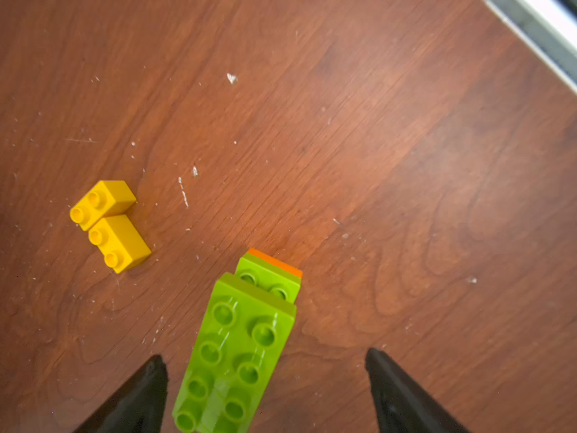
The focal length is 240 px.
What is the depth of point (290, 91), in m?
0.142
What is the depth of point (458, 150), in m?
0.130
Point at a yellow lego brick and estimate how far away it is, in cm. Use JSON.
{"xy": [110, 197], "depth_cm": 15.4}
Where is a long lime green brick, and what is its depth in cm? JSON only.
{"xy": [247, 325], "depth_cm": 9.9}
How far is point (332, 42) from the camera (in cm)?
13.4
